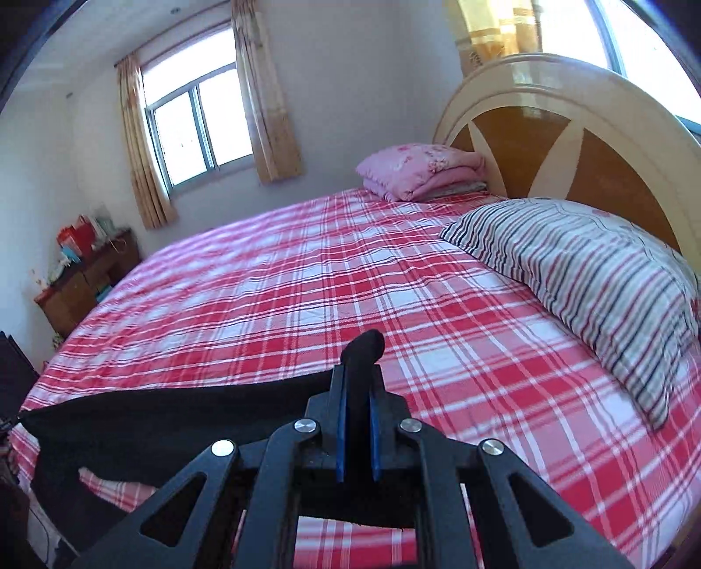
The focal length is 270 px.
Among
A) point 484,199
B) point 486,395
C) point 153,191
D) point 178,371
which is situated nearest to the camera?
point 486,395

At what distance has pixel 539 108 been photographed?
0.47 meters

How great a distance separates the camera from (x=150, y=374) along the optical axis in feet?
1.35

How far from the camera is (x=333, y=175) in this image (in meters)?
2.03

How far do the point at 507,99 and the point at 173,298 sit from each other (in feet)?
4.12

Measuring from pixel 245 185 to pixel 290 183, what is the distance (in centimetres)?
40.0

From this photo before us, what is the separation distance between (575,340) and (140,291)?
128.0 centimetres

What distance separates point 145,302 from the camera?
726 millimetres

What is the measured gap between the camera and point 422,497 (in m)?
0.05

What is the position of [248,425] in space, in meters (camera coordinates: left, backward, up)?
(0.090, -0.203, -0.107)

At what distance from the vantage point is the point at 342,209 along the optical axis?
103.2 cm

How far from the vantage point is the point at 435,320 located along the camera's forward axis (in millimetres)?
396

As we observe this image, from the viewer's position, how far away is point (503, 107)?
2.088 feet

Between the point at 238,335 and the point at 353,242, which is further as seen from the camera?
the point at 353,242

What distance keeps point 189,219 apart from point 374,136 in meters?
1.80

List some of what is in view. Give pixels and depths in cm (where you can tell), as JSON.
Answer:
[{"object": "red plaid bed", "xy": [307, 284], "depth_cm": 57.6}, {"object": "striped pillow", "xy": [592, 279]}]

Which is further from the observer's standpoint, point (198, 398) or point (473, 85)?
point (473, 85)

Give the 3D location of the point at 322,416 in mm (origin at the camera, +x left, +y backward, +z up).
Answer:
(11, -86, -39)
